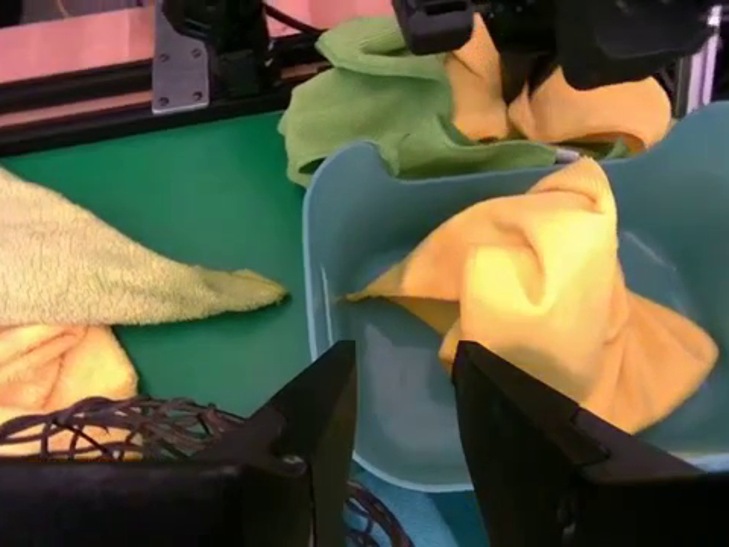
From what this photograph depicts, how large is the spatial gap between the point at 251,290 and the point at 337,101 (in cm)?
14.4

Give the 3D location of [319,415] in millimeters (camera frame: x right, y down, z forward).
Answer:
(-6, 20, 69)

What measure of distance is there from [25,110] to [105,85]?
0.082 meters

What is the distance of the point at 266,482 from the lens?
0.134ft

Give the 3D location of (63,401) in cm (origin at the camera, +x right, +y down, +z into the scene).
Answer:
(-20.7, 8.8, 32.6)

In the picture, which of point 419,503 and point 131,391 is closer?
point 419,503

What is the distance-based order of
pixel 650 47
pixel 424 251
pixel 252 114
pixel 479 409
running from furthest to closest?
pixel 252 114 → pixel 424 251 → pixel 650 47 → pixel 479 409

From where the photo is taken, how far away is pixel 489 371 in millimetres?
87

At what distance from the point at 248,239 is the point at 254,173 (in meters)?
0.063

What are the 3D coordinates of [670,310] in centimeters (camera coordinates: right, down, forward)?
(20.9, 2.6, 34.1)

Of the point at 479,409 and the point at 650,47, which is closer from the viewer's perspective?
the point at 479,409

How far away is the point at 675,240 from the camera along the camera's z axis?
352 millimetres

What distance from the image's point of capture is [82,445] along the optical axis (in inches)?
10.06

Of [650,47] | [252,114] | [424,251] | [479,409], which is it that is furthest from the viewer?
[252,114]

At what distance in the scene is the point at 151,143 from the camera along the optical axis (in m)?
0.429

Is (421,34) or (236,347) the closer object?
(421,34)

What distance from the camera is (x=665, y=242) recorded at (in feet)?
1.176

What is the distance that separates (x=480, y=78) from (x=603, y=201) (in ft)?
0.389

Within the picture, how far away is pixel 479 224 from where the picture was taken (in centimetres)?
28.0

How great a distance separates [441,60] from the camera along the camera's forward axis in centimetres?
33.0

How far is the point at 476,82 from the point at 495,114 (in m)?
0.024

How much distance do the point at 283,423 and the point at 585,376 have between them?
23.4 cm

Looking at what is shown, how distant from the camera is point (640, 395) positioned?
305 millimetres
